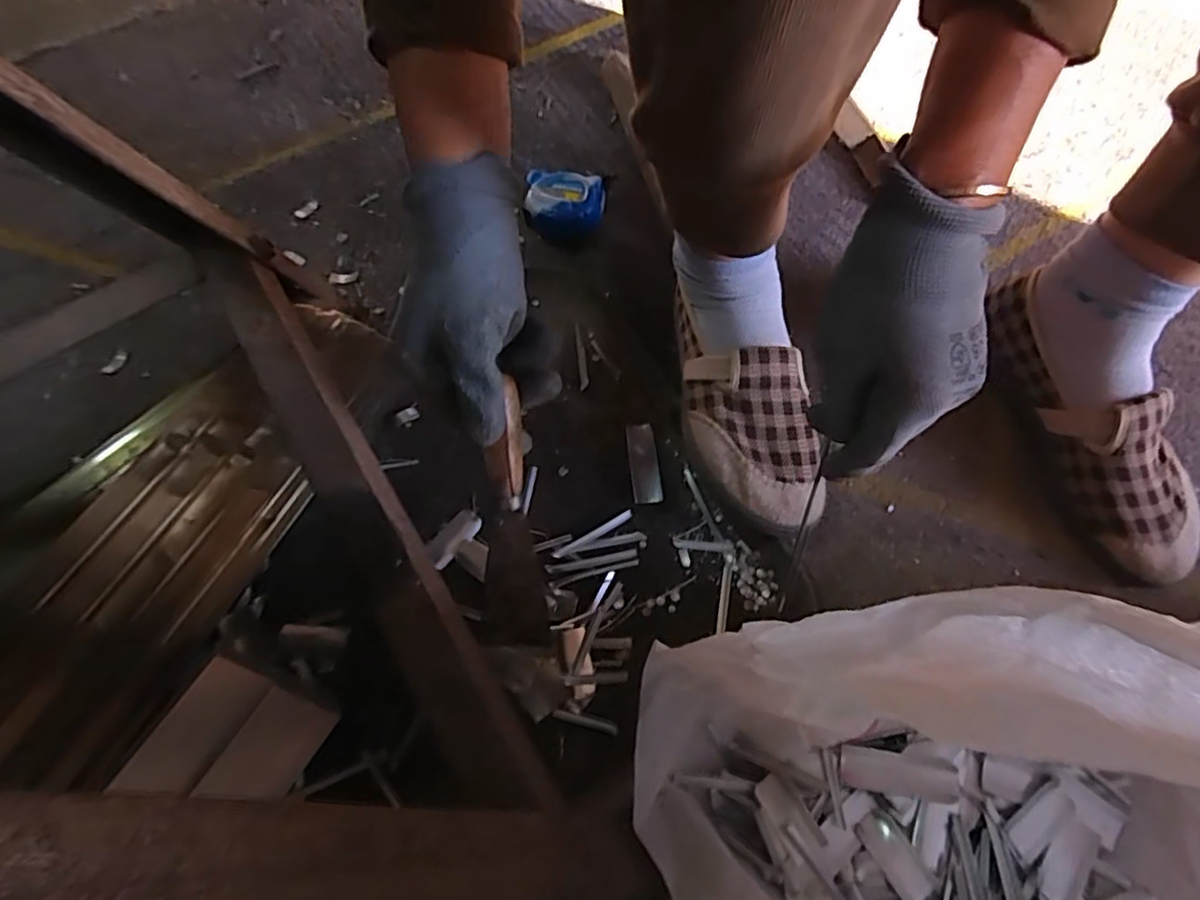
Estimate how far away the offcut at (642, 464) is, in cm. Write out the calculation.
Opposite edges: (638, 423), (649, 505)
True size ≈ 6.4 cm
Apparent size = √((649 - 638)² + (505 - 423)²) = 83 px
Focal length ≈ 630 px
Distance from the camera = focal length · true size / apparent size = 630 · 6.4 / 83 = 48.6 cm
